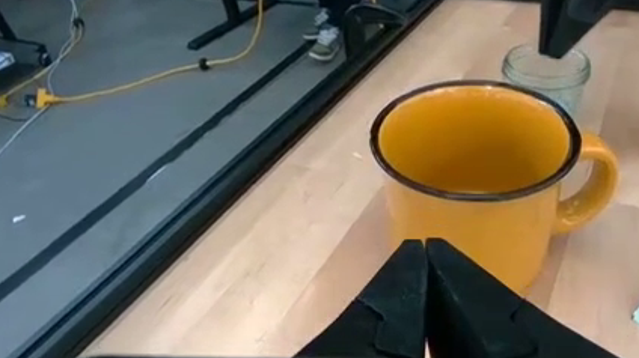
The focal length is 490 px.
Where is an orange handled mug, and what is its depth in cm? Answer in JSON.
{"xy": [486, 181], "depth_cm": 32.6}
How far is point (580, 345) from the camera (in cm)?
6.1
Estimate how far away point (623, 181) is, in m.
0.367
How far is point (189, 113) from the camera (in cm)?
230.7
